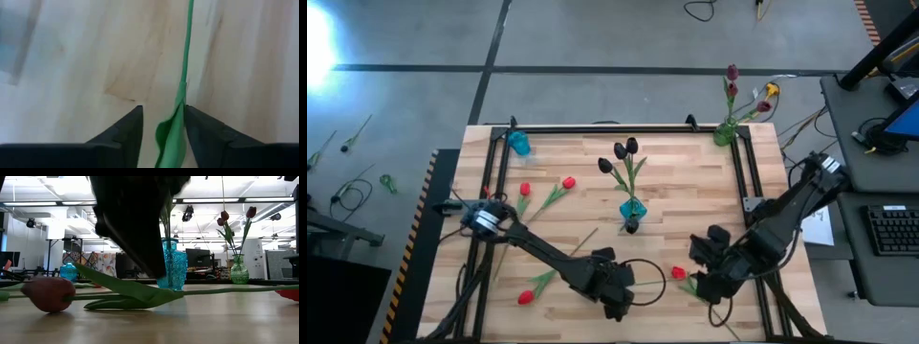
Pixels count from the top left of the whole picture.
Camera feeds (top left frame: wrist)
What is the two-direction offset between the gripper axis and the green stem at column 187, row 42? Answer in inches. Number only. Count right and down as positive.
[+1.1, -1.8]
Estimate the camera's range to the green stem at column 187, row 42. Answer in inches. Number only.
5.9
